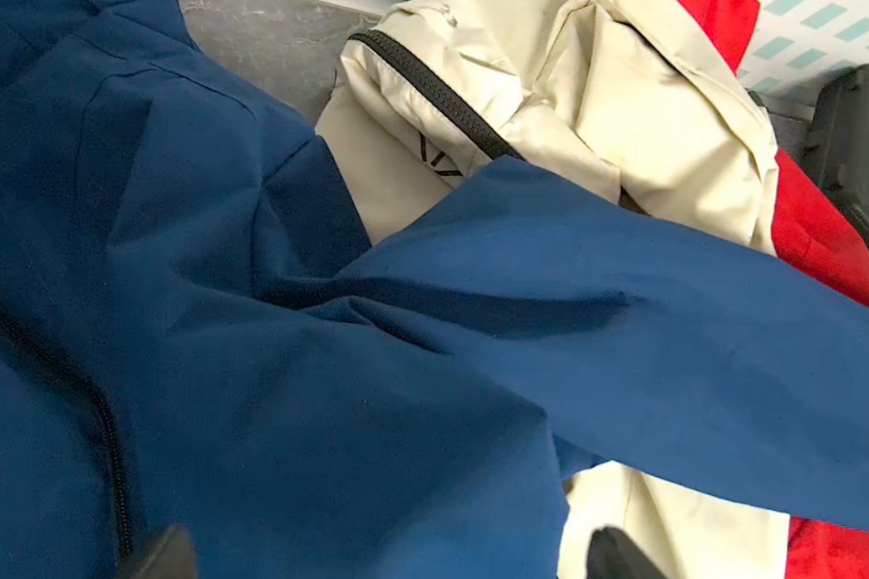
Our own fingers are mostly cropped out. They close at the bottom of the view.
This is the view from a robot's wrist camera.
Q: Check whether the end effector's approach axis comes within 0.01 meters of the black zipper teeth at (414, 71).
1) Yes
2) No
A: 2
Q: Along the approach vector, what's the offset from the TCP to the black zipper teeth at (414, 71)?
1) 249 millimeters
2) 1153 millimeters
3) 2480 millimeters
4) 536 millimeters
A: 1
